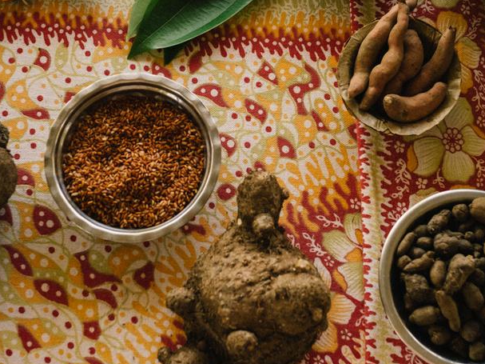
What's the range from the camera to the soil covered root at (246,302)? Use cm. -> Around 78.1 centimetres.
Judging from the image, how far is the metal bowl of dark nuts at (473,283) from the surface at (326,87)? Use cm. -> roughly 21.3 centimetres
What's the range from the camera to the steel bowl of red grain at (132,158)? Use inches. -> The steel bowl of red grain at (132,158) sits about 33.7 inches away.
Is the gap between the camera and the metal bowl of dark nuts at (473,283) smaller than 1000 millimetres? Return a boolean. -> True
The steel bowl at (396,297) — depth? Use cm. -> Looks like 83.7 centimetres.
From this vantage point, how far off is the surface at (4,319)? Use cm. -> Around 85.6 centimetres.
